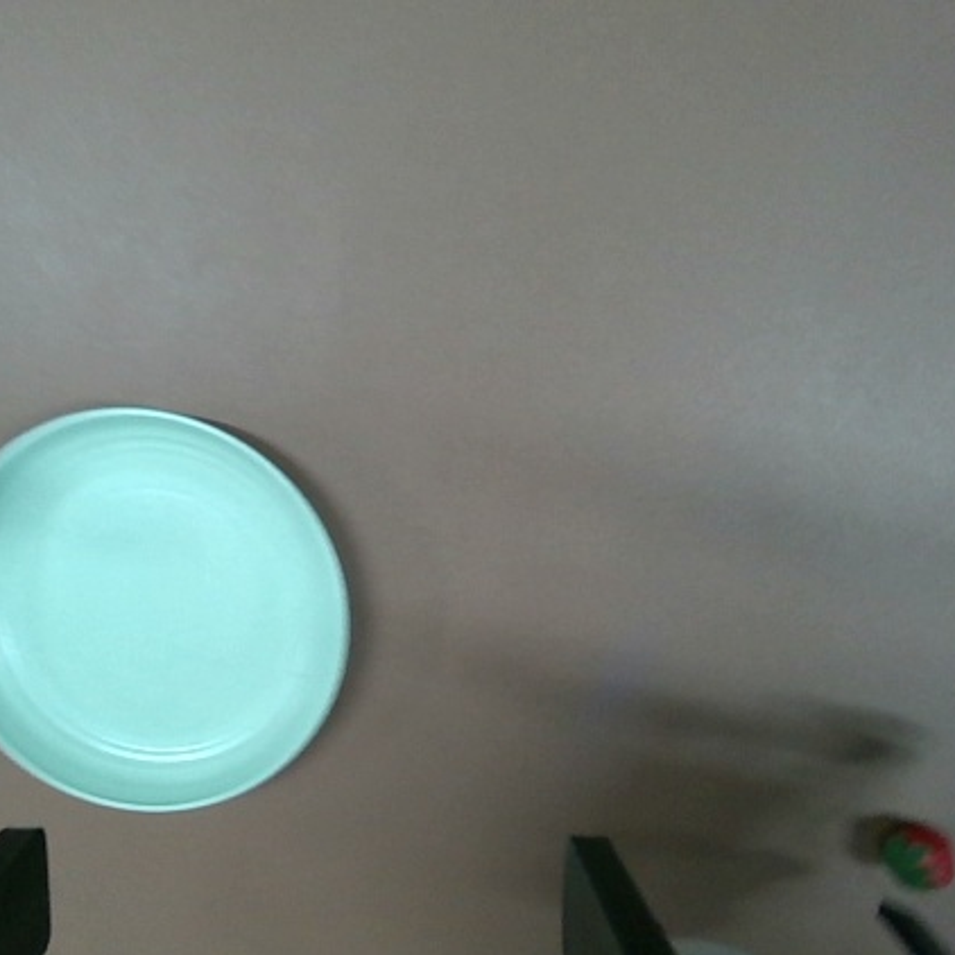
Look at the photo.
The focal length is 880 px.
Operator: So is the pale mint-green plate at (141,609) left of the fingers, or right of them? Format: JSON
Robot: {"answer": "left"}
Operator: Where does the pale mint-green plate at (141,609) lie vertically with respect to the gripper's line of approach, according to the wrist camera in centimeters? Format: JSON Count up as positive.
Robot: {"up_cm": 1.0}
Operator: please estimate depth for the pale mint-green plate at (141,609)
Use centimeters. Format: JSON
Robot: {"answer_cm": 43.7}
